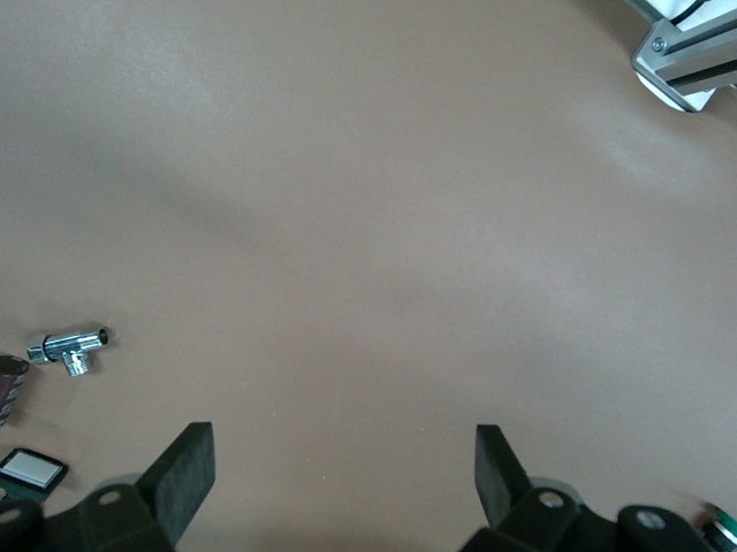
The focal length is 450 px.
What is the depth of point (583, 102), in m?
0.396
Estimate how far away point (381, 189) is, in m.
0.394
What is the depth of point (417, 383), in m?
0.436
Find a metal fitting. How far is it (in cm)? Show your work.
Pixel: (73, 347)
Endpoints: (66, 333), (72, 375)
Size in the image = √((72 − 66)² + (375 − 333)²) = 42 px
True size ≈ 3.8 cm
Distance from the camera = focal length × true size / size in the image = 450 × 3.8 / 42 = 40.7 cm
